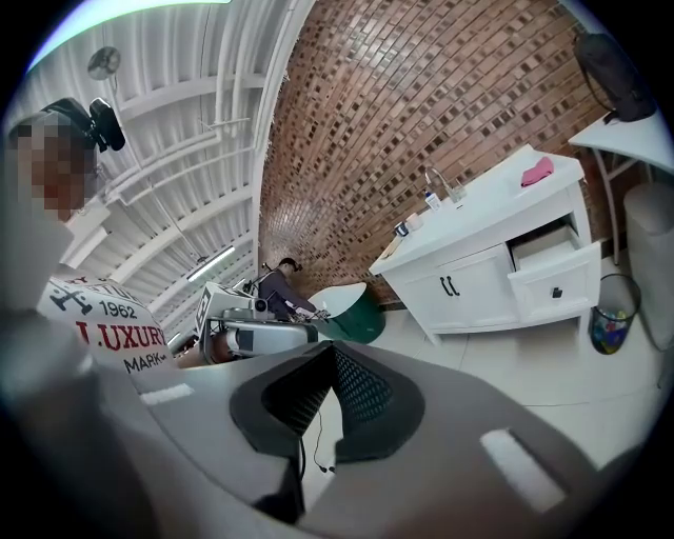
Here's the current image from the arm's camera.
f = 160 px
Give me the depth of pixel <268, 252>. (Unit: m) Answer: 4.13 metres.
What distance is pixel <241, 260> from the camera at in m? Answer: 5.22 metres.
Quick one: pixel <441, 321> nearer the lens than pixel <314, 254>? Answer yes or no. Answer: Yes.
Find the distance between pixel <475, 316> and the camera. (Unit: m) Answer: 0.66 metres.
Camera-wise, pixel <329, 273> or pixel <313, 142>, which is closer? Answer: Pixel <313, 142>.
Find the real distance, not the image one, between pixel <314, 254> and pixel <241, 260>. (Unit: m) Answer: 4.13 metres.
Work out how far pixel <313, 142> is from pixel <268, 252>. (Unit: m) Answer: 3.43 metres.
